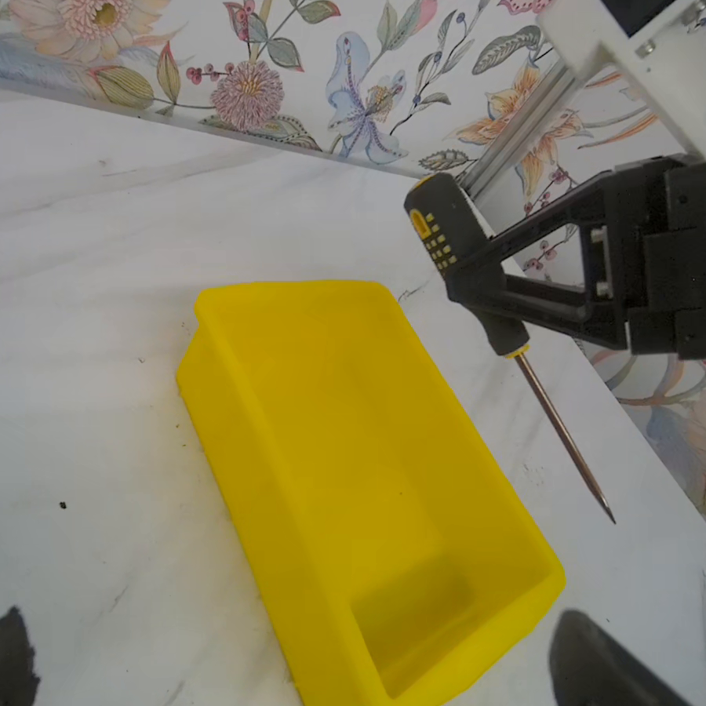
<question>Width across the bin, please. Use meters. Digits only.</question>
<answer>0.176</answer>
<question>In three-dimensional space, how far apart are the screwdriver at pixel (507,343) and the bin at pixel (248,472) (meters)? Digits only.</question>
<answer>0.150</answer>
<question>Please compare the bin and the screwdriver and say which is nearer to the camera.</question>
<answer>screwdriver</answer>
